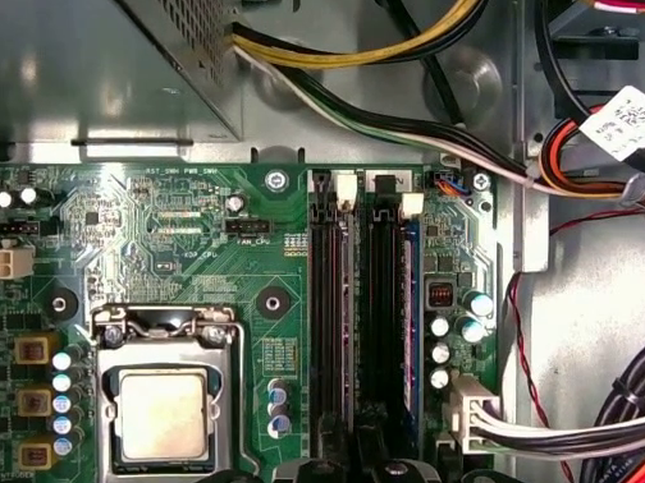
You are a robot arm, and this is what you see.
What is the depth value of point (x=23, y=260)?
0.171 m.
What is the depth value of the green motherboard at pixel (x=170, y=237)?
0.179 m.
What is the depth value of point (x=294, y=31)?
0.188 m.
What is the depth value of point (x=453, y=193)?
0.168 m.
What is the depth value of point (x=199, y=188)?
0.179 m.
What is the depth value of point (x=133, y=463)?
0.178 m.
